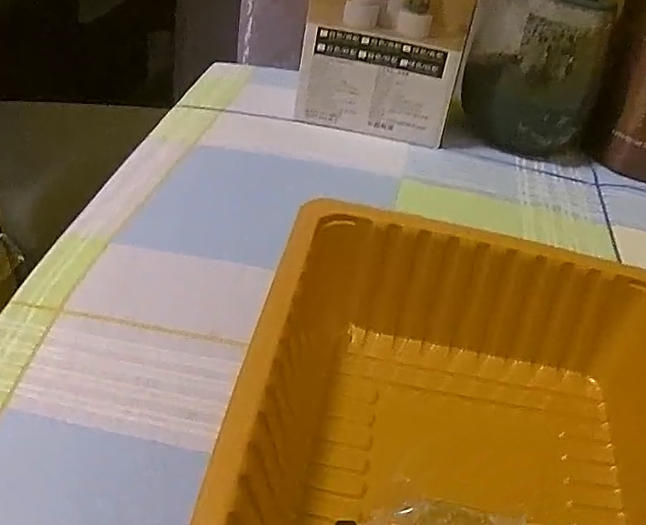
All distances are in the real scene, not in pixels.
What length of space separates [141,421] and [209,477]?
11.3 cm

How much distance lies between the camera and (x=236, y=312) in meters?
0.39

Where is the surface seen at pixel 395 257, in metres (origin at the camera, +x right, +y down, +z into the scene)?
(0.039, -0.003, 0.370)

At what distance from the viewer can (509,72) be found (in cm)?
57.6

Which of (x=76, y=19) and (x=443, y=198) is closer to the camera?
(x=443, y=198)

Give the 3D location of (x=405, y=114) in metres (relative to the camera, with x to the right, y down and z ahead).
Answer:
(0.068, -0.131, 0.586)

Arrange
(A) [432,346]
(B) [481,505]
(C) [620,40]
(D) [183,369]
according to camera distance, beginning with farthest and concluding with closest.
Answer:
(C) [620,40]
(A) [432,346]
(D) [183,369]
(B) [481,505]

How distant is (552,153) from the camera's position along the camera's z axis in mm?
609

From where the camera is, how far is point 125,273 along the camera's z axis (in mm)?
415

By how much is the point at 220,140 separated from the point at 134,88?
1.061 ft

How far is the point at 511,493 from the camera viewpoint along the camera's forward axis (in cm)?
30.3

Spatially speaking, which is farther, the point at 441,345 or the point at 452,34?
the point at 452,34

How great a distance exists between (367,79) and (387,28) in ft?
0.16

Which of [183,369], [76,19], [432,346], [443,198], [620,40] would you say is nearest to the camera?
[183,369]

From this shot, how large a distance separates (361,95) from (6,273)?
0.66 meters

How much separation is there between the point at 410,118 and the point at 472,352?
0.893 ft

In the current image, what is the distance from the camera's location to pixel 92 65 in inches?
32.10

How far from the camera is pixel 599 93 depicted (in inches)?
23.88

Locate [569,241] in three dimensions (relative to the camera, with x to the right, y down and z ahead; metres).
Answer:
(0.188, -0.020, 0.501)

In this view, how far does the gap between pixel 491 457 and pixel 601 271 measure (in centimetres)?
12.3

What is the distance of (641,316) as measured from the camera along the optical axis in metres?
0.35

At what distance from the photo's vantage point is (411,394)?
351 millimetres

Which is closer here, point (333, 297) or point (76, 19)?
point (333, 297)
